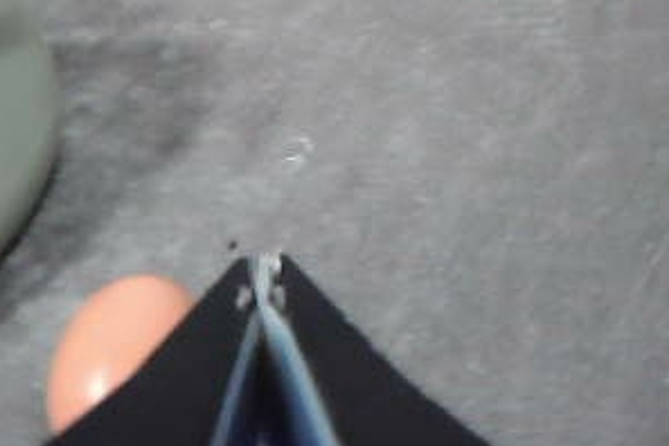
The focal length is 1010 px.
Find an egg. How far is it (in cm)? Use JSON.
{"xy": [127, 316], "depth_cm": 27.5}
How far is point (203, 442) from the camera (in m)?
0.083
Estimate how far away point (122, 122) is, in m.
0.438
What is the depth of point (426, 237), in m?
0.328
